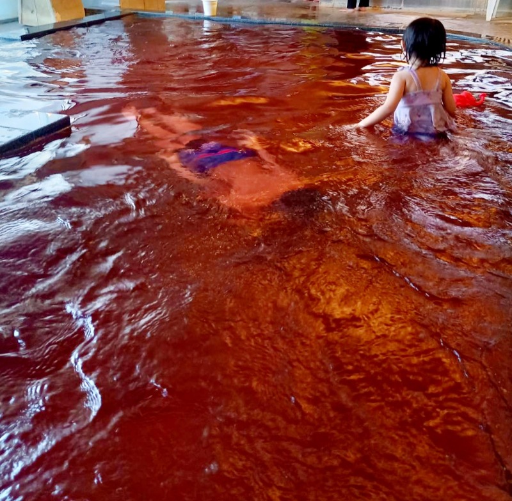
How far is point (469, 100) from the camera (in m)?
4.645
